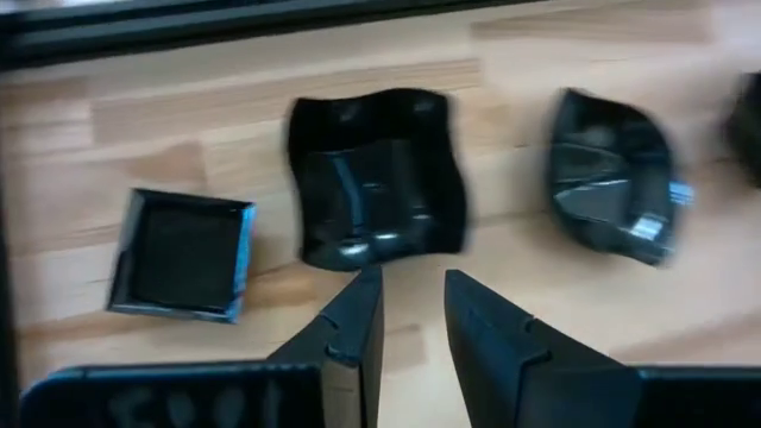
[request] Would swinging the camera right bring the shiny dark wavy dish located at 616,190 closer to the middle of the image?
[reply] yes
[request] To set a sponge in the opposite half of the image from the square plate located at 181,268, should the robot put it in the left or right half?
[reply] right
